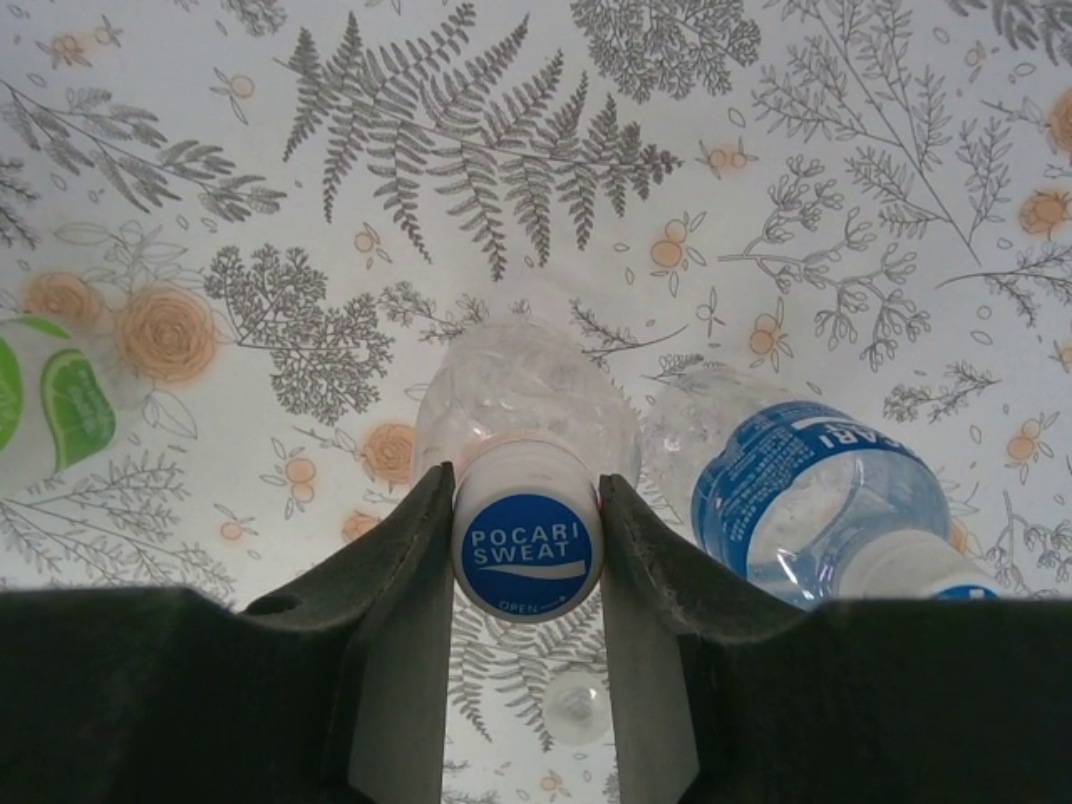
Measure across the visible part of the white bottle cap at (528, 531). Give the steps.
Physical size ≈ 3.6 cm
Endpoints: (528, 441), (528, 622)
Size in the image = 622 − 441 = 181 px
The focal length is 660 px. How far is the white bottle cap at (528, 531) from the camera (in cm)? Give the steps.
Distance = focal length × physical size ÷ size in the image = 660 × 3.6 ÷ 181 = 13.1 cm
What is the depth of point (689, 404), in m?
0.29
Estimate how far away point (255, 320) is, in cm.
27.3
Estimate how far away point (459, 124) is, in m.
0.26
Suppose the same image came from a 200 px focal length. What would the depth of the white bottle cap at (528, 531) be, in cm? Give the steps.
Distance = focal length × physical size ÷ size in the image = 200 × 3.6 ÷ 181 = 4.0 cm
